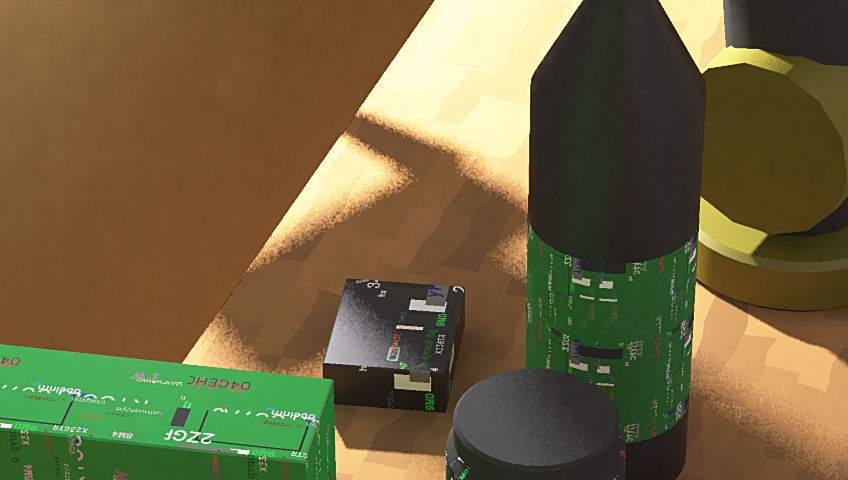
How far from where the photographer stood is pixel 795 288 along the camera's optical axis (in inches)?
65.68

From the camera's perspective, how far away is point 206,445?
3.664 ft

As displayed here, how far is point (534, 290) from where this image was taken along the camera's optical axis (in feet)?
4.90

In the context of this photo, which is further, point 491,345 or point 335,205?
point 335,205

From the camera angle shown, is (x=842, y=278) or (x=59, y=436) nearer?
(x=59, y=436)

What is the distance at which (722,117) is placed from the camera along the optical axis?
1.64m

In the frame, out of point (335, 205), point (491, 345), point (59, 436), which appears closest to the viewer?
point (59, 436)

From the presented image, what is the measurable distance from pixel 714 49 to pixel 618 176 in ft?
1.72

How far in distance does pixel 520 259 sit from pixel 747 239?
0.455 feet

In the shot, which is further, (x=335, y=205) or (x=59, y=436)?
(x=335, y=205)

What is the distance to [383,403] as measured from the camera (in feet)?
5.27

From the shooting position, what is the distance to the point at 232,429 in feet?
3.69

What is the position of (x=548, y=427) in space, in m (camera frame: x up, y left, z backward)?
(-0.091, -0.060, -1.400)

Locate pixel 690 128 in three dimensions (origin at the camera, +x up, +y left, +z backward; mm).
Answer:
(55, -131, -1426)

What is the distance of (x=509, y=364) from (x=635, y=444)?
5.61 inches

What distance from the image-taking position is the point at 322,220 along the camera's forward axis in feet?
5.79

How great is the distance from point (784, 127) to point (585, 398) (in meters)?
0.28

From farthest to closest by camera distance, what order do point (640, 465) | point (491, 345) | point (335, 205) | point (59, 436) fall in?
1. point (335, 205)
2. point (491, 345)
3. point (640, 465)
4. point (59, 436)

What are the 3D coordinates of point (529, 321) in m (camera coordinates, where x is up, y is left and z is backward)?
(-0.043, -0.055, -1.513)

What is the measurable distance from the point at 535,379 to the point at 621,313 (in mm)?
67

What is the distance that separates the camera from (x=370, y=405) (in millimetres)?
1608

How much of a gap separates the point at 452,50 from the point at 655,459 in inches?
18.82

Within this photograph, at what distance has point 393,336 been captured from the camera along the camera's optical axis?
63.66 inches
